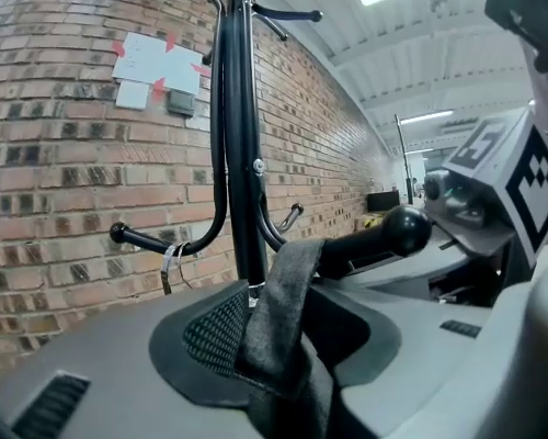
| proximity winner the spot at <399, 112> vs the spot at <223, 76> | spot at <223, 76> |
| depth reading for the coat rack located at <235, 142> (cm) | 14.0 |
| the spot at <248, 148> distance from lens (cm) | 14.2 |
| z offset the spot at <296, 153> from the spot at <228, 77> (cm) | 74.3 |
| camera range to the spot at <193, 279> (cm) | 48.9 |
| the spot at <200, 69> distance to camera (cm) | 44.8 |
